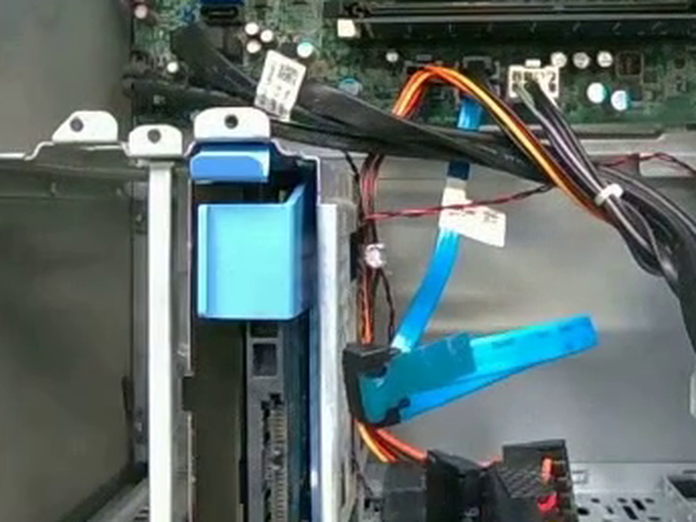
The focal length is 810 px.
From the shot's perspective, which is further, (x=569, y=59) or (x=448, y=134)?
(x=569, y=59)

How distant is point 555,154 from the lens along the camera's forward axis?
263 millimetres

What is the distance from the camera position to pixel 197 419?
19.4 centimetres

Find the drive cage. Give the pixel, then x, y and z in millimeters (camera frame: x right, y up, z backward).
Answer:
(90, 128), at (-59, 30, -185)

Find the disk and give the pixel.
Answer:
[264, 450]

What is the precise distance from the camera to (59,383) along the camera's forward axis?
277 mm

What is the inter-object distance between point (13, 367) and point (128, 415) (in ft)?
0.323

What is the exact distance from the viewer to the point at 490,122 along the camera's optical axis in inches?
11.06

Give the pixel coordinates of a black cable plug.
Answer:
(462, 490)

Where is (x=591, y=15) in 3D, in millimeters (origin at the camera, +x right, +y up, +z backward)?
(93, 94, -293)

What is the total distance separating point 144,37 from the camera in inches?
12.89

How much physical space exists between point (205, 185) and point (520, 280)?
183 millimetres

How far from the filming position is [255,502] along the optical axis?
0.194 m

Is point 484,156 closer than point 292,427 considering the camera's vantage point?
No

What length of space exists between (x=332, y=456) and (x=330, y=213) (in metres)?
0.058

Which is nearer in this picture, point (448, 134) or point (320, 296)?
point (320, 296)

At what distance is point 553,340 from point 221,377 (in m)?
0.087

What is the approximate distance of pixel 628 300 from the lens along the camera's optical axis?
0.331 m

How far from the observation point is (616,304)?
1.088 ft

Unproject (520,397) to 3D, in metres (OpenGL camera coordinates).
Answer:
(0.073, -0.057, -0.338)
